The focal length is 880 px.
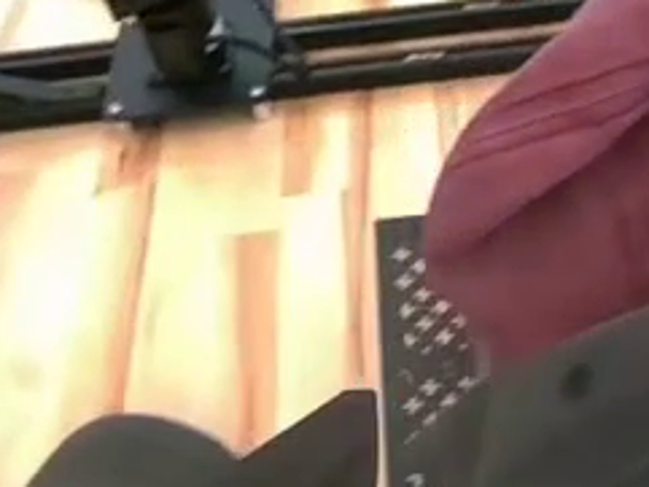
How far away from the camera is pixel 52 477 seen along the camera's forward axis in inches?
19.67

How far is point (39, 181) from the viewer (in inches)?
27.13

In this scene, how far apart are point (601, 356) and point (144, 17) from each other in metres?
0.53

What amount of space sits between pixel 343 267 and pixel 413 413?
0.24 m

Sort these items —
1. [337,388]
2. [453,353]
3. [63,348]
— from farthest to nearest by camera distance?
[63,348] → [337,388] → [453,353]

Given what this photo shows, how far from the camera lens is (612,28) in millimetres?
208

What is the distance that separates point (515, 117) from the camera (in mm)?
218

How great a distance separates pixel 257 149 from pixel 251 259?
0.342 feet

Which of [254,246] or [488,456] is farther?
[254,246]

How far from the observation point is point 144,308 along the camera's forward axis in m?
0.60

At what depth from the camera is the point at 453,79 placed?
26.76 inches

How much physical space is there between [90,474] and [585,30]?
1.228ft

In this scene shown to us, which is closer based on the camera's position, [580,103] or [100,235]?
[580,103]

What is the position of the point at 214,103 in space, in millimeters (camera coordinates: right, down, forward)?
(-79, -105, 685)

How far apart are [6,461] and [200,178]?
9.07 inches

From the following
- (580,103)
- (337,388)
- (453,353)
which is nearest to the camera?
(580,103)

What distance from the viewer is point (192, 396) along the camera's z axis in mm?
546

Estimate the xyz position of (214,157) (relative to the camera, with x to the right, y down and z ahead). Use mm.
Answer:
(-77, -63, 672)

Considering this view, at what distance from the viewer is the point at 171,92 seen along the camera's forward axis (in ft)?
2.27

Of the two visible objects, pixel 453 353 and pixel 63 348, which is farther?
pixel 63 348

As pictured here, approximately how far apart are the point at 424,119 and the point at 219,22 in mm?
172

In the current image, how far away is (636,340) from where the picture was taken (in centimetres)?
18.9

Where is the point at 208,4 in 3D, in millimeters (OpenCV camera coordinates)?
(-80, -174, 668)
